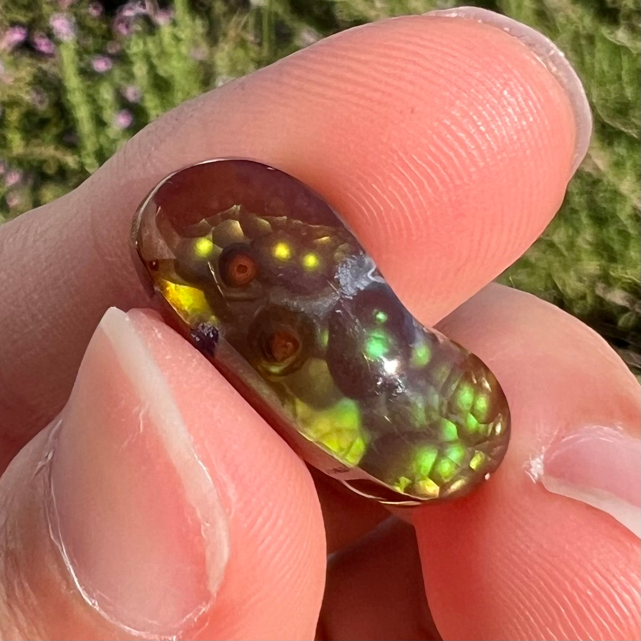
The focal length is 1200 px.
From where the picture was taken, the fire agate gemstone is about 60 mm away.
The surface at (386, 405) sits 60 mm from the camera.
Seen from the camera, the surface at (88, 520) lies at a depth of 58 mm.
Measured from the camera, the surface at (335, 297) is 60 mm away.
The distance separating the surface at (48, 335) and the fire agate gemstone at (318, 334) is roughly 27 mm.
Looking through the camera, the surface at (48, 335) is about 80 mm away.
